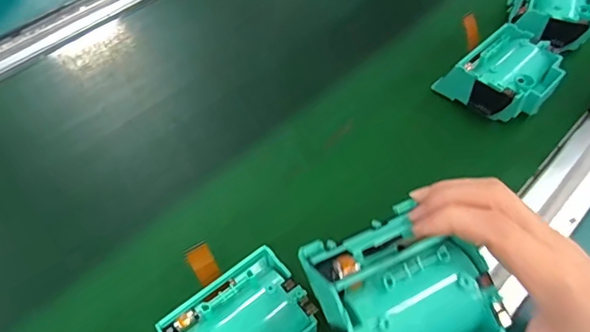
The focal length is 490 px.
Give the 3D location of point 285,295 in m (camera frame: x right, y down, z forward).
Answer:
(-0.005, 0.070, 0.276)

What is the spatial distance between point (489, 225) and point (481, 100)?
18.8 cm

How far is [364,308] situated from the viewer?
222mm

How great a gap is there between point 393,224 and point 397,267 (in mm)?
31

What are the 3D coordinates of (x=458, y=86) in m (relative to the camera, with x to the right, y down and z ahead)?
(0.132, -0.064, 0.388)

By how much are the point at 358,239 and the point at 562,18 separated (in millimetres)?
297

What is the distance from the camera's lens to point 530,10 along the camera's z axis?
1.366ft

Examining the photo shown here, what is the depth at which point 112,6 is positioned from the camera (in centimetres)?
51.3

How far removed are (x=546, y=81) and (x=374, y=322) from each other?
10.60 inches

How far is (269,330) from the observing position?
26.9 centimetres

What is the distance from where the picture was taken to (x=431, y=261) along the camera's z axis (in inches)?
9.00

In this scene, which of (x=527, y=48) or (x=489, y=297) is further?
(x=527, y=48)

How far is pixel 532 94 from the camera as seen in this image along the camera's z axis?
36.1 centimetres

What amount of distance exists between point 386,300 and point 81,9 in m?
0.444

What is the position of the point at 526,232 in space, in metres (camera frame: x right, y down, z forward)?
(0.104, 0.029, 0.222)

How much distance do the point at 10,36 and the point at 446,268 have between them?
47.0cm

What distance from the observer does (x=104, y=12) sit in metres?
0.509

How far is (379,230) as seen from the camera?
253mm

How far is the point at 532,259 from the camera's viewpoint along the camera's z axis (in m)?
0.214
